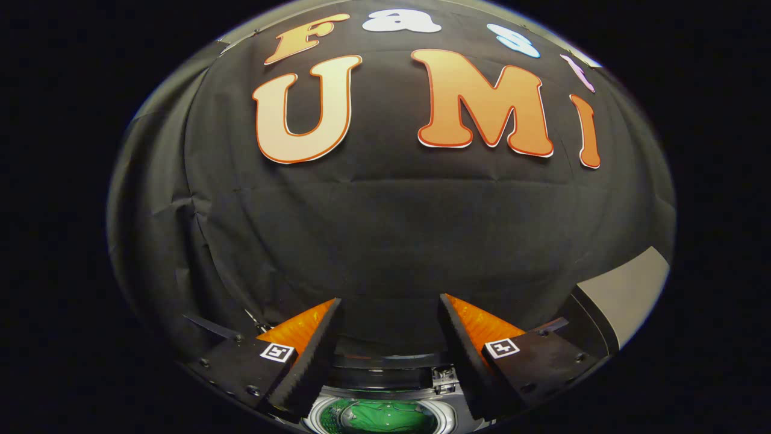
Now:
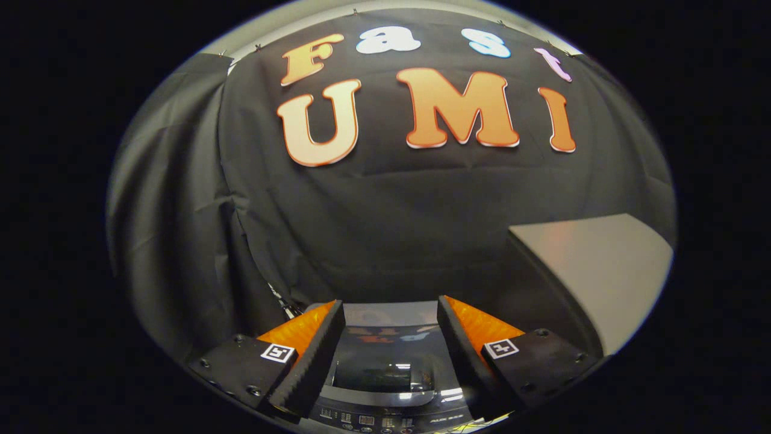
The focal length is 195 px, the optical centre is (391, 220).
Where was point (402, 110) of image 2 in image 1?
[414, 96]
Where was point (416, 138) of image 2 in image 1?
[431, 134]
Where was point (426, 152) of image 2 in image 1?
[443, 153]
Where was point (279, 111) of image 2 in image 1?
[255, 93]
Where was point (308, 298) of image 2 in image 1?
[284, 316]
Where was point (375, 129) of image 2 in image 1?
[375, 120]
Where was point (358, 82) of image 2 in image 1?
[358, 58]
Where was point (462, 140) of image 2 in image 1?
[491, 143]
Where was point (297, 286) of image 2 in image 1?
[272, 304]
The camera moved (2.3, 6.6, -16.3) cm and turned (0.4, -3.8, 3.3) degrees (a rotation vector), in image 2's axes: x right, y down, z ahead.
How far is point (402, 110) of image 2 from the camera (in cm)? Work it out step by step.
In image 1: (414, 96)
Lens distortion: too large to triangulate
Estimated depth ≈ 51.5 cm
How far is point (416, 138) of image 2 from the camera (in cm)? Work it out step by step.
In image 1: (431, 134)
Lens distortion: too large to triangulate
Estimated depth ≈ 54.5 cm
